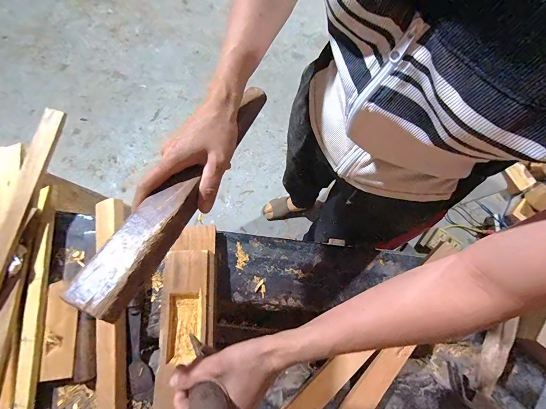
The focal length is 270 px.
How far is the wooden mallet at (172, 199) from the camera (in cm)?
31.4
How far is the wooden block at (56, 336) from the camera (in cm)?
48.0
